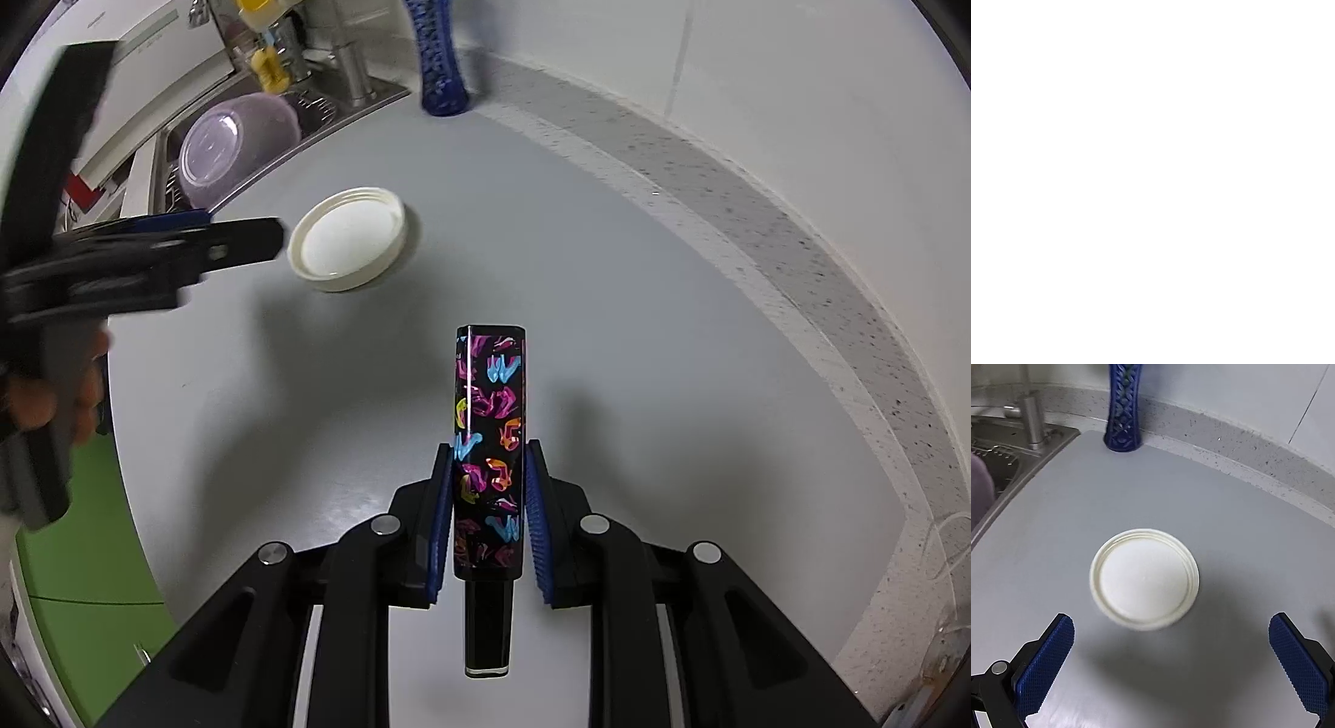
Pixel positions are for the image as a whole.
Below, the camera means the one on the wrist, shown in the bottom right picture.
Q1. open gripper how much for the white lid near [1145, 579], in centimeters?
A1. 9.7 centimeters

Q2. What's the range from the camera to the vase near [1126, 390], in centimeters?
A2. 23.2 centimeters

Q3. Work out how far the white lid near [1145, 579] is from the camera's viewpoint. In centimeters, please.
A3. 20.8 centimeters

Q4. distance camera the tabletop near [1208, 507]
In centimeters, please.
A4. 27.8 centimeters

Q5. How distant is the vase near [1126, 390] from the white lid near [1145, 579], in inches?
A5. 8.8 inches

